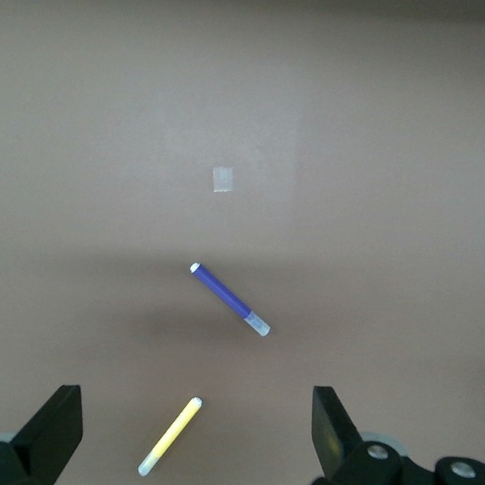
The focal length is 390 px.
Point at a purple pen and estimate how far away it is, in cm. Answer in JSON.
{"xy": [229, 298], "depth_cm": 50.9}
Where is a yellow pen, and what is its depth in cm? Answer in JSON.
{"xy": [170, 437], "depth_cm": 52.7}
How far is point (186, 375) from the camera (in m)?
0.527
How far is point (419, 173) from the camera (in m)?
0.503
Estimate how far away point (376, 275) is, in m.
0.518
